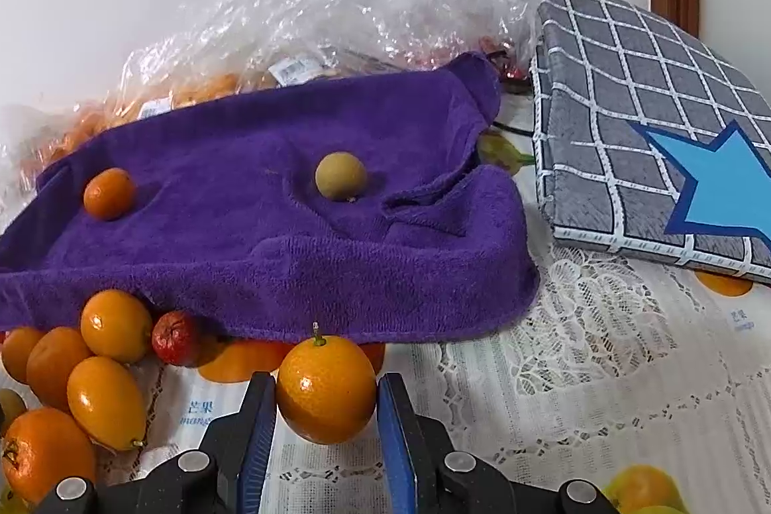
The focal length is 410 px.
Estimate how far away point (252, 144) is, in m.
0.300
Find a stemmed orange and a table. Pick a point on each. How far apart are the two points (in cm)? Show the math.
Stemmed orange: pixel (327, 390), depth ~ 10.9 cm
Table: pixel (617, 393), depth ~ 11.7 cm
Gap across the image ~ 10.7 cm
Depth gap = 11.7 - 10.9 = 0.8 cm
Distance = sqrt(gap across the image**2 + depth gap**2) = sqrt(10.7**2 + 0.8**2) = 10.7 cm
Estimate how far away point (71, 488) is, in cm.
6.3
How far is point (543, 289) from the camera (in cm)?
15.9
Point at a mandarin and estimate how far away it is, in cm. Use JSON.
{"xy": [108, 193], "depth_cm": 25.7}
